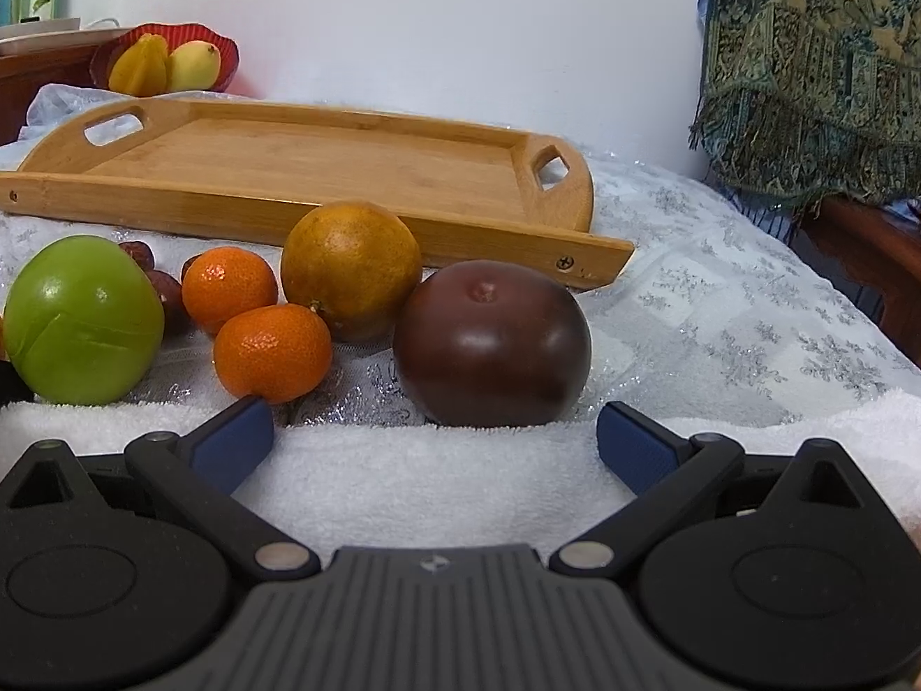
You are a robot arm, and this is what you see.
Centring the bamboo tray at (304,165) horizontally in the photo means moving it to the right.
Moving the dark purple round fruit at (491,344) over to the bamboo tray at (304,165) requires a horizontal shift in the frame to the left.
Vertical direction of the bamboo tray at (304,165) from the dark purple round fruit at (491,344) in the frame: up
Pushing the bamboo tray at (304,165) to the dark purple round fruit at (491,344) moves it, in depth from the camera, closer
